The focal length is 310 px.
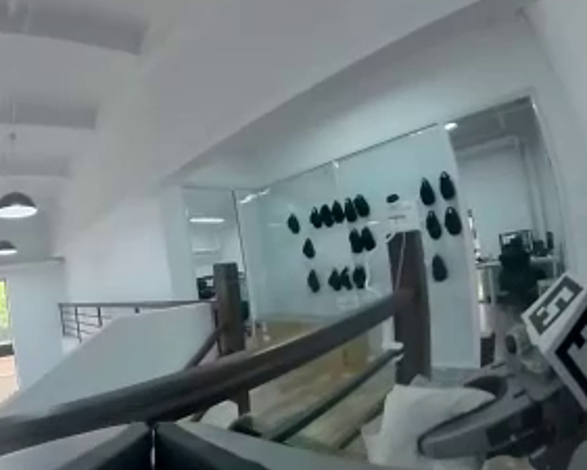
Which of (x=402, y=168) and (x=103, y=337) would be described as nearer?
(x=103, y=337)

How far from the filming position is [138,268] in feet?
11.43

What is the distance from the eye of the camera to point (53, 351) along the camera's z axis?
16.326 feet

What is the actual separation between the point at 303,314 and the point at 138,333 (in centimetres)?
265.3

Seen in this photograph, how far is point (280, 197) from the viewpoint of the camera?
434.4 centimetres

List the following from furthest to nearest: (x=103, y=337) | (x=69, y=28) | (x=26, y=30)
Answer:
(x=69, y=28) → (x=26, y=30) → (x=103, y=337)

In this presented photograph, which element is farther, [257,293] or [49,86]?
[257,293]

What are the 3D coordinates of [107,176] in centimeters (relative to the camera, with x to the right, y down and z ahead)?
(-223.6, -80.6, 345.9)

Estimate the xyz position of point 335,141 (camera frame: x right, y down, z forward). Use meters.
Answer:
(0.441, -0.928, 3.338)

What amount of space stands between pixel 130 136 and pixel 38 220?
13.201ft

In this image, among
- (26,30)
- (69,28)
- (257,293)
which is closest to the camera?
(26,30)

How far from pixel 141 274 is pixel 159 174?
1.42 m

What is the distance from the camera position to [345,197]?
386.1 cm

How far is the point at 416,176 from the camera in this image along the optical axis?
343.3 cm

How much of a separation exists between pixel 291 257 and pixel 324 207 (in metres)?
0.78

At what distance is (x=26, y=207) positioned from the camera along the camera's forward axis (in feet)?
8.55

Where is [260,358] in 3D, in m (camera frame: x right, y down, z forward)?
(-0.057, 0.255, 0.641)

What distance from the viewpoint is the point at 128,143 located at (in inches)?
122.64

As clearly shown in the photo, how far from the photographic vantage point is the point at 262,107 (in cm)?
204.1

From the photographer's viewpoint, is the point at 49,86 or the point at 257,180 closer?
the point at 49,86

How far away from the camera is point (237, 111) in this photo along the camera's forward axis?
7.114ft

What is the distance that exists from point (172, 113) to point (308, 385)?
2843 millimetres

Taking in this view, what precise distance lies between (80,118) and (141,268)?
2.28 metres
